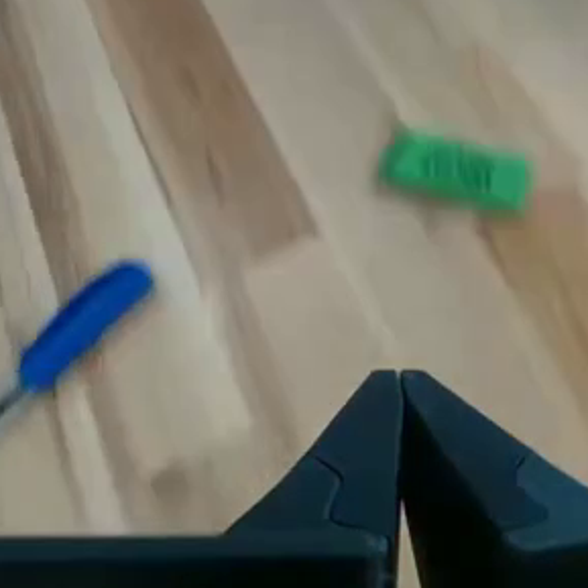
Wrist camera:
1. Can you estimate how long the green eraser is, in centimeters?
The longest measurement of the green eraser is around 4.9 centimeters.
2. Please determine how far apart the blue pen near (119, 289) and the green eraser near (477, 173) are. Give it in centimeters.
The segment joining the blue pen near (119, 289) and the green eraser near (477, 173) has a length of 12.2 centimeters.
